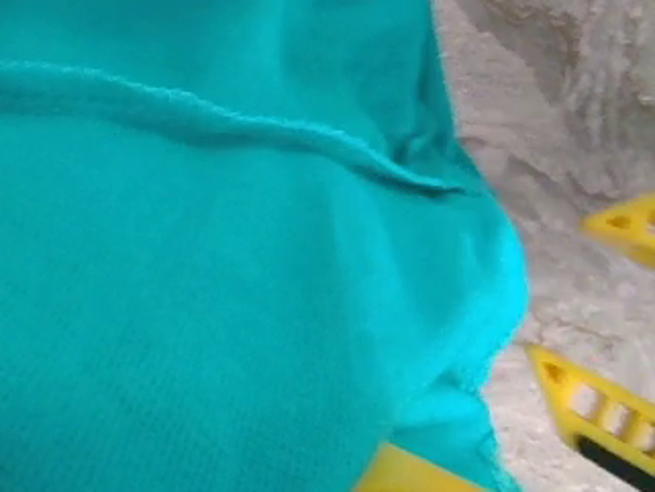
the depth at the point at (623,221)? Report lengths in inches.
About 11.5 in.
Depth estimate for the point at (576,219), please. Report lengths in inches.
17.6 in, roughly.
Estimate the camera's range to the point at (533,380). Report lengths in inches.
It's roughly 17.1 in from the lens.
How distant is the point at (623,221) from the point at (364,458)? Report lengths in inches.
~9.4 in
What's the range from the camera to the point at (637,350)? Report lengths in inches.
Estimated at 18.8 in.
